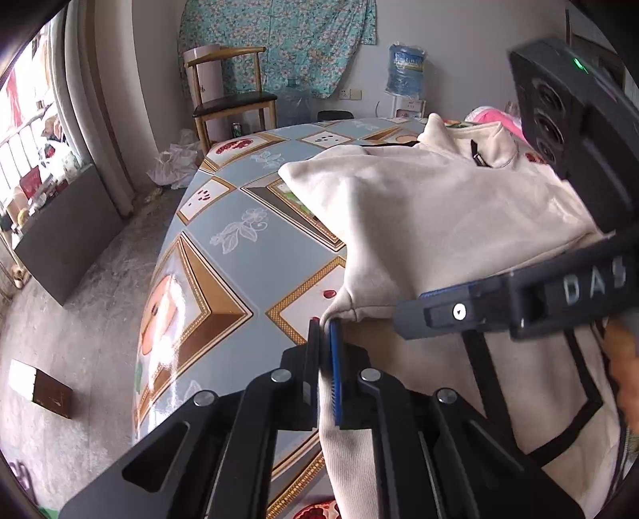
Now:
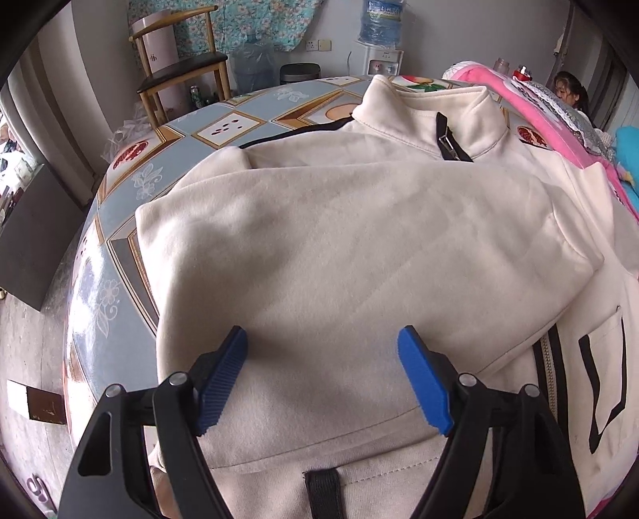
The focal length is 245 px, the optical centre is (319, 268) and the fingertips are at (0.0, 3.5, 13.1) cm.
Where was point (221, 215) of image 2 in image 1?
[361, 173]
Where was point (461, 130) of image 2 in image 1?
[486, 153]
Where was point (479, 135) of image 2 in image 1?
[499, 155]
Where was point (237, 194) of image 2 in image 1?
[367, 165]
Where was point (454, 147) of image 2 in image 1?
[483, 162]
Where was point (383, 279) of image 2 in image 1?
[463, 216]
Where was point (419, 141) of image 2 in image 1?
[462, 157]
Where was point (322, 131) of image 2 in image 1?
[403, 146]
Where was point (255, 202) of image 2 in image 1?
[381, 171]
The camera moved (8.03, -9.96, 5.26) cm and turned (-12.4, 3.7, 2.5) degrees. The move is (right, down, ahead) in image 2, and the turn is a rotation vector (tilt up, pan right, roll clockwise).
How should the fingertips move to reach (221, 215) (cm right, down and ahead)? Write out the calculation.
In image 1: (361, 173)
Lens distortion: too large to triangulate
Estimated depth ≈ 14.0 cm
Right of the camera ≈ -6.0 cm
Down from the camera ≈ -3.2 cm
From the fingertips = (right, down, depth) − fingertips = (-6.0, -3.2, 14.0) − (0.0, 3.5, 13.1) = (-6.0, -6.7, 0.9) cm
Between the fingers? no
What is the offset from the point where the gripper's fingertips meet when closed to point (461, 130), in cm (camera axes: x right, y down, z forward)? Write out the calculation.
In image 1: (486, 153)
Lens distortion: too large to triangulate
Estimated depth ≈ 19.6 cm
Right of the camera ≈ 14.9 cm
Down from the camera ≈ -14.5 cm
From the fingertips = (right, down, depth) − fingertips = (14.9, -14.5, 19.6) − (0.0, 3.5, 13.1) = (14.9, -18.0, 6.5) cm
Between the fingers? no
